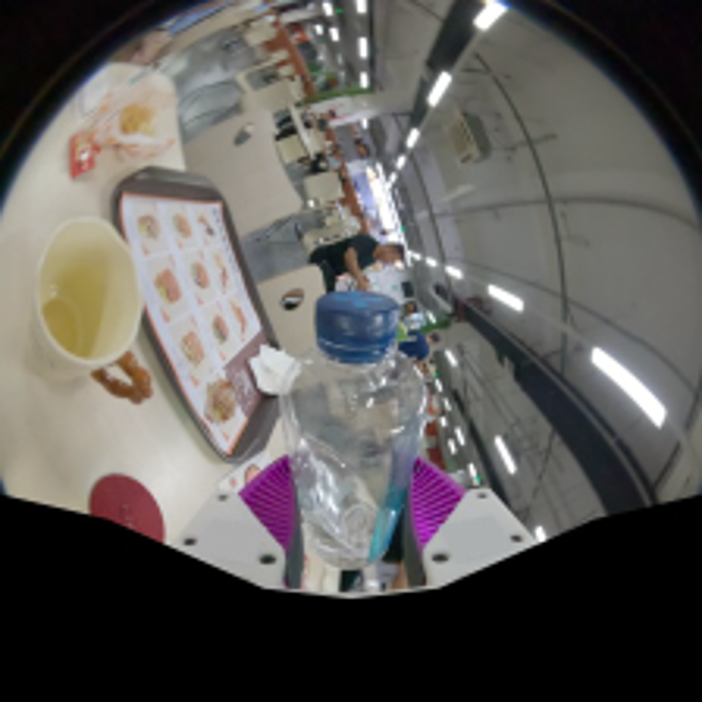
How far does the camera sit from the menu board near x=199, y=289?
1: 2.76 meters
2: 0.34 meters
3: 1.37 meters
4: 0.68 meters
-> 2
the depth at point x=164, y=396?
1: 0.36 meters
2: 0.79 meters
3: 0.53 meters
4: 0.24 meters
-> 4
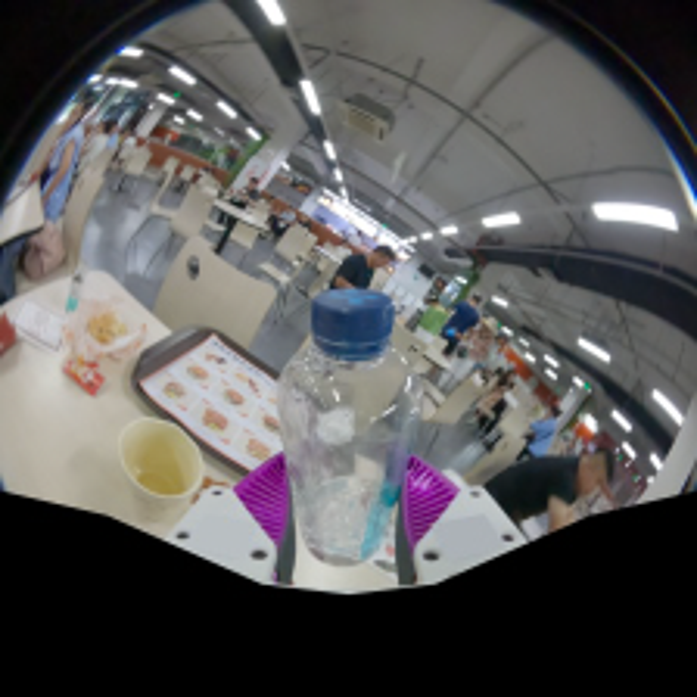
How far does the camera sit from the pale yellow-green cup near x=160, y=462?
1: 0.24 meters
2: 0.12 meters
3: 0.06 meters
-> 1
the depth at the tray near x=213, y=390?
1: 1.67 meters
2: 0.86 meters
3: 0.44 meters
-> 3
